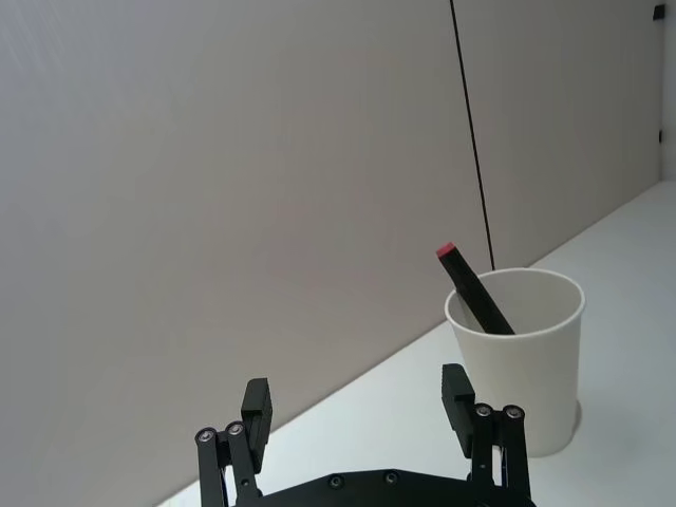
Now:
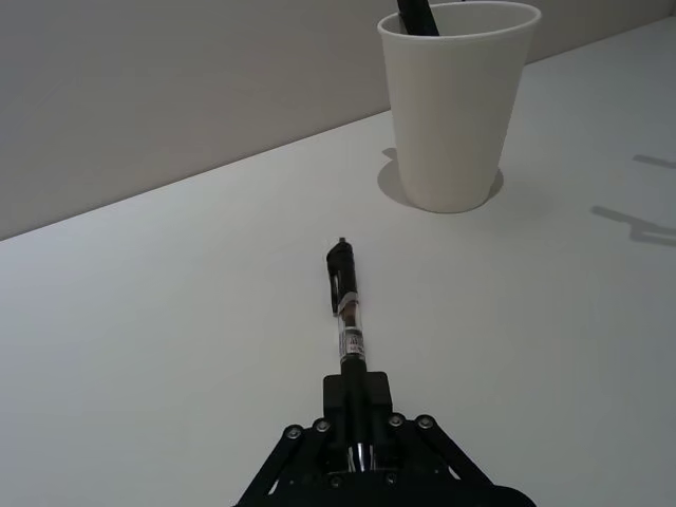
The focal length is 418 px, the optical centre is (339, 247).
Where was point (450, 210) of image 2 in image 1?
[541, 455]
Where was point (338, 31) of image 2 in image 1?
[391, 277]
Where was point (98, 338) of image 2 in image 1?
out of view
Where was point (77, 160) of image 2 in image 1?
[187, 442]
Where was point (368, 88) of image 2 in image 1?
[421, 313]
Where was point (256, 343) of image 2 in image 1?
out of view
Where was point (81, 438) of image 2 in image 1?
out of view
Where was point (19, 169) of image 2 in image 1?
[141, 464]
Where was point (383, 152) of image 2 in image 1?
hidden
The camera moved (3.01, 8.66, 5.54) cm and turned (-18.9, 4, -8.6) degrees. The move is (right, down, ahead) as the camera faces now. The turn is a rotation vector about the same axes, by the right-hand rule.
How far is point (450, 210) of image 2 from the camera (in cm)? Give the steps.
Same point in image 1: (541, 455)
Lens distortion: small
Without the rotation = (541, 455) rotated by (18.9, -4, 8.6) degrees = (468, 321)
Disparity in y = 321 − 210 = 111 px
Pixels from centre = 321 − 247 = 74 px
Depth = (focal length × move down − pixels from centre × move ahead) ÷ disparity = (418 × 8.66 − 74 × 5.54) ÷ 111 = (3619.88 − 409.96) ÷ 111 = 3209.92 ÷ 111 = 28.9 cm
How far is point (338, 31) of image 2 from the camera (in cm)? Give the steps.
Same point in image 1: (391, 277)
Lens distortion: small
Without the rotation = (391, 277) rotated by (18.9, -4, 8.6) degrees = (368, 143)
Disparity in y = 143 − 31 = 112 px
Pixels from centre = 143 − 247 = -104 px
Depth = (focal length × move down − pixels from centre × move ahead) ÷ disparity = (418 × 8.66 − (-104) × 5.54) ÷ 112 = (3619.88 − (-576.16)) ÷ 112 = 4196.04 ÷ 112 = 37.5 cm
